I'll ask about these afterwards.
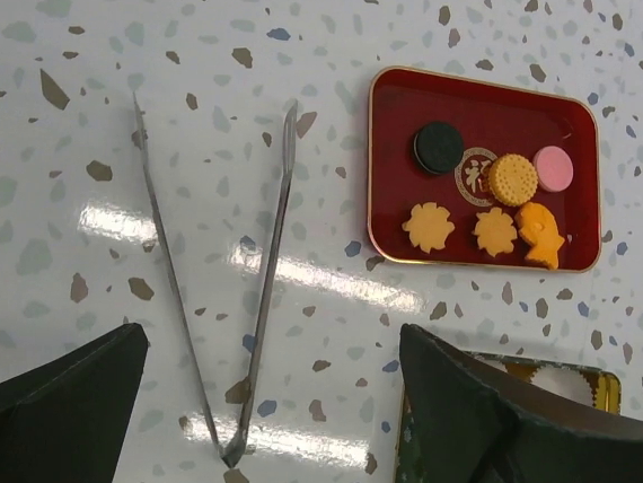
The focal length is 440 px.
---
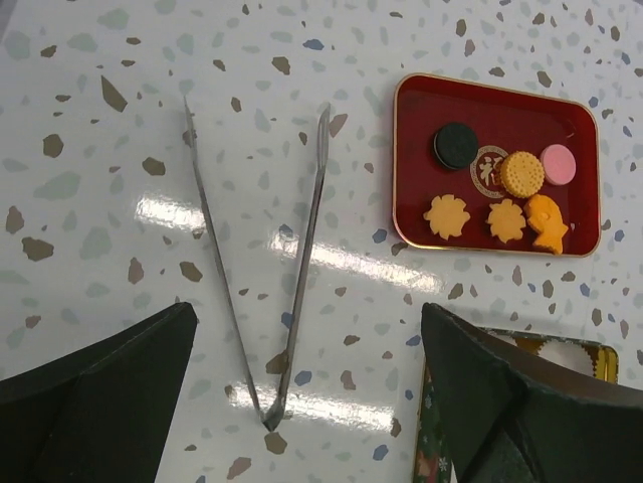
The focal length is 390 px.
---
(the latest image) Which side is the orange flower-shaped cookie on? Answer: Right.
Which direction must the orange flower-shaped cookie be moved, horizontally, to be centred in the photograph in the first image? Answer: Left.
